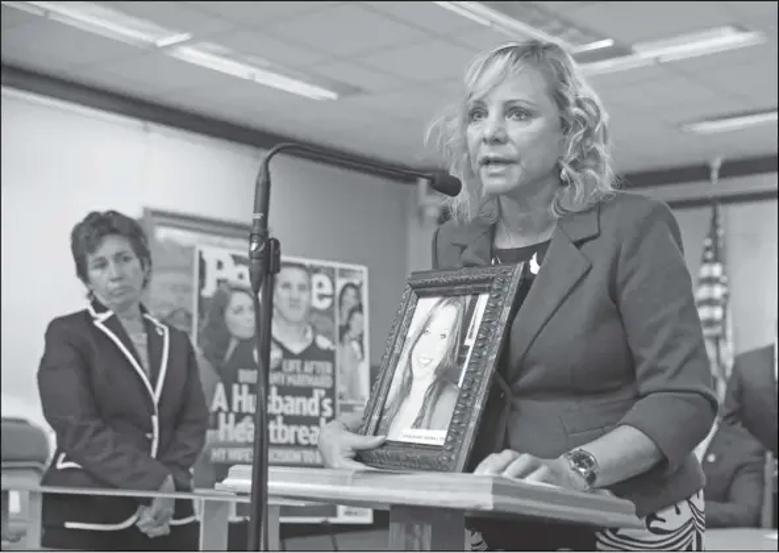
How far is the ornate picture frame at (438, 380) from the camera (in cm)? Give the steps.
Edges: (466, 268), (406, 471)
Actual size ≈ 28.1 cm
Size in the image = sqrt((466 - 406)^2 + (471 - 268)^2) = 212 px
Focal length ≈ 2310 px
Distance = focal length * actual size / size in the image = 2310 * 28.1 / 212 = 306.2 cm
